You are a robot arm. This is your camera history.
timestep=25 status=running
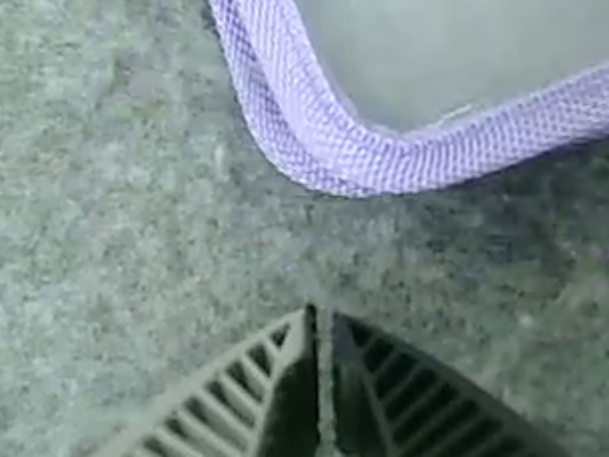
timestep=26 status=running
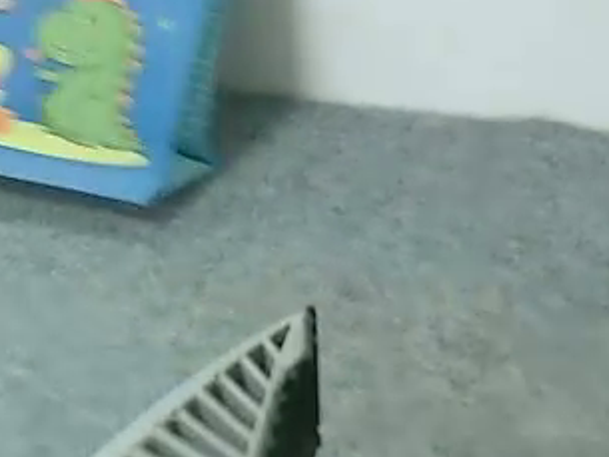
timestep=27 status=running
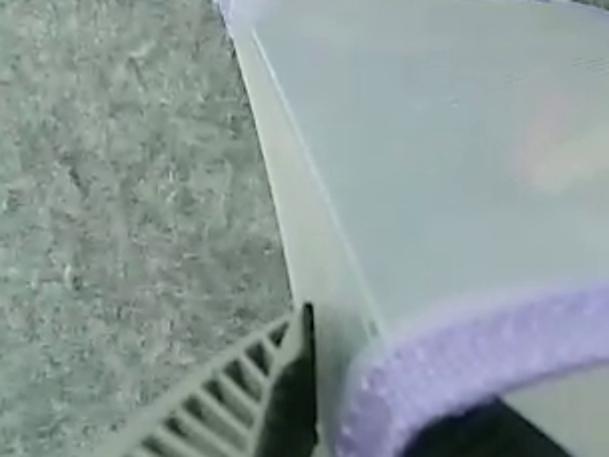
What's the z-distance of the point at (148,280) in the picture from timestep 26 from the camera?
486 millimeters
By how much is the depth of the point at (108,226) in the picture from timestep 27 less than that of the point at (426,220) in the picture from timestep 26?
230 millimeters
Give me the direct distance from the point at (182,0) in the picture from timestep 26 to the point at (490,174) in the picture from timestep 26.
206 millimeters
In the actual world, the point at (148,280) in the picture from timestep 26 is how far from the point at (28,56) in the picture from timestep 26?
169 millimeters
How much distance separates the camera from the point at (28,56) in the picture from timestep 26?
555 millimeters
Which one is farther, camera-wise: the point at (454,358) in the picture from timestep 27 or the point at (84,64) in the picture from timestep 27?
the point at (84,64) in the picture from timestep 27
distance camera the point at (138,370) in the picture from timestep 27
268 millimeters
